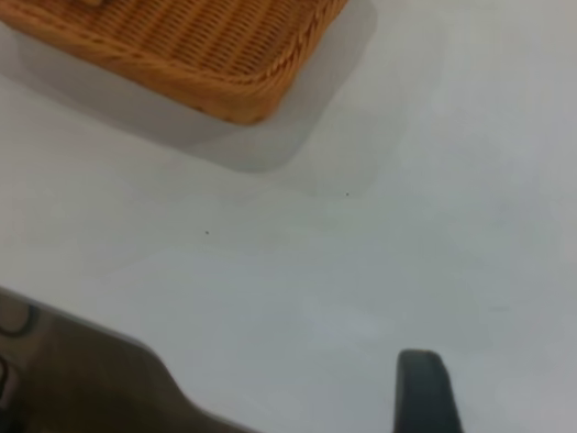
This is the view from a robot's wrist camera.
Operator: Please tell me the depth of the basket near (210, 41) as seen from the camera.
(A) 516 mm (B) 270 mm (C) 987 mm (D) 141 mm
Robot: (A)
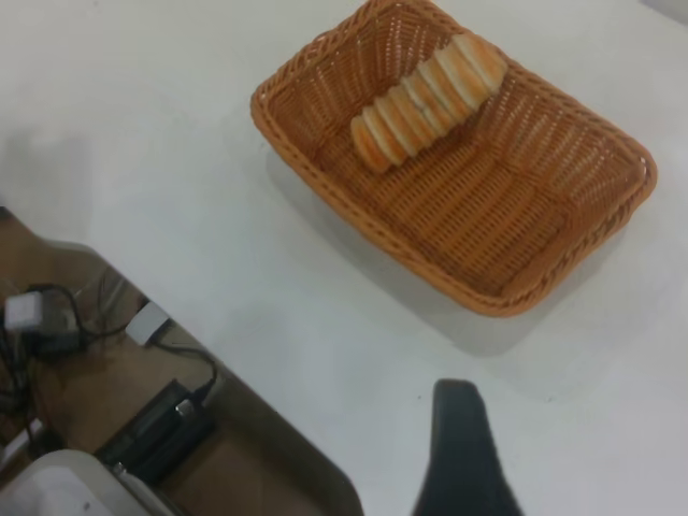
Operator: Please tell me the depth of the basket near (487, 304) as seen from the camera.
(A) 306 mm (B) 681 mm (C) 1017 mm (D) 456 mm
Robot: (D)
